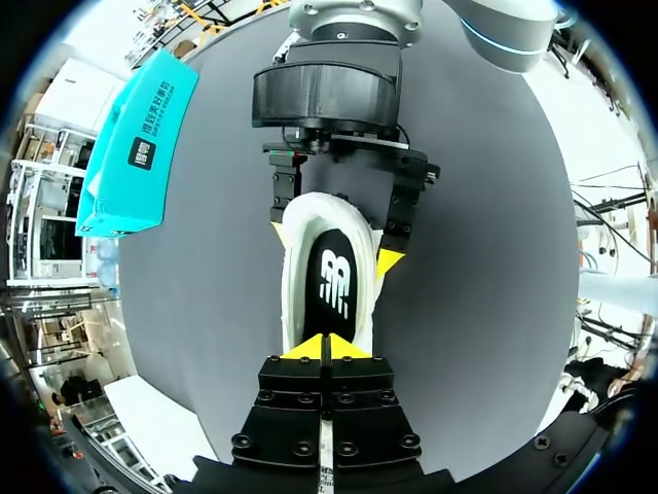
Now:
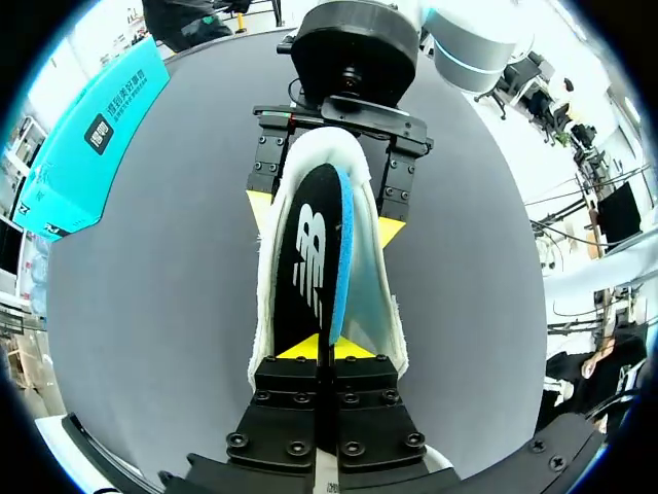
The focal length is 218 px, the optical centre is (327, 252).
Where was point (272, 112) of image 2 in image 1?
[279, 151]
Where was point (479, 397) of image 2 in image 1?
[476, 398]
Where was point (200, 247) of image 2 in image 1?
[249, 250]
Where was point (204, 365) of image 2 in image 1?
[254, 339]
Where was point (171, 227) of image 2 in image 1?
[223, 232]
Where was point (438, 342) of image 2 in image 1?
[442, 342]
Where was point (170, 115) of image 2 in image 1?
[204, 121]
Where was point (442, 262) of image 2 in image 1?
[459, 270]
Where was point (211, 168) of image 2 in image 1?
[249, 177]
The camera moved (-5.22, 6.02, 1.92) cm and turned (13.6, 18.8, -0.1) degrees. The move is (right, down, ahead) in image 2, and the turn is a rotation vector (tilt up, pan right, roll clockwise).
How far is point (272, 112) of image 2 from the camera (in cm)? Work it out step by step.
Match in image 1: (279, 151)
Lens distortion: too large to triangulate
Estimated depth ≈ 13.4 cm
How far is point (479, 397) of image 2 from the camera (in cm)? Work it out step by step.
Match in image 1: (476, 398)
Lens distortion: too large to triangulate
Estimated depth ≈ 17.0 cm
